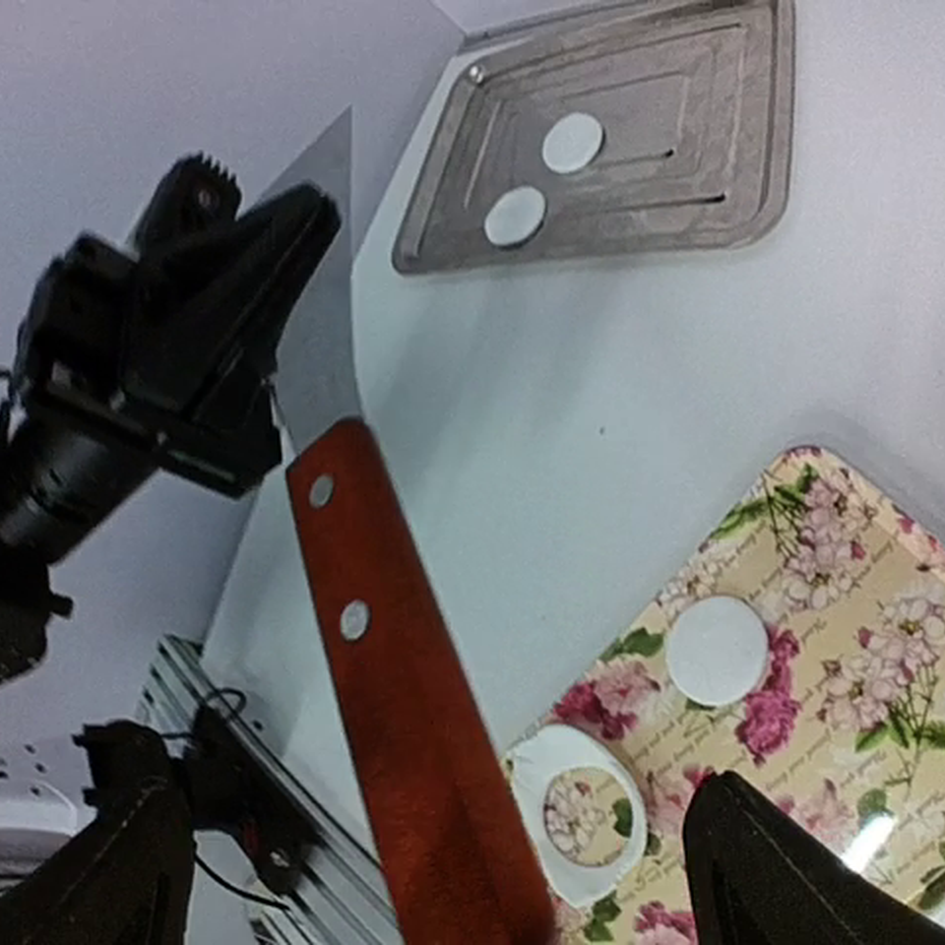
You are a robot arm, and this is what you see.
Is it correct to say that the red-brown wooden handle sits nearer to the camera than the metal blade?
yes
Taking the top-left corner as the origin, which would have the minimum y pixel coordinate, the red-brown wooden handle or the metal blade?
the metal blade
If a robot asked for the item further left, in the camera's view, chose wrongly, which did it take, the red-brown wooden handle or the metal blade?
the red-brown wooden handle
With a barrier placed midway between the red-brown wooden handle and the metal blade, which side of it in the image, right or left, would the arm reach to grab the red-brown wooden handle?
right
With pixel rows counted downward from the top edge, which has the larger row number, the red-brown wooden handle or the metal blade?
the red-brown wooden handle
With depth measured from the camera, does `depth(the red-brown wooden handle) < depth(the metal blade)` hold?
yes
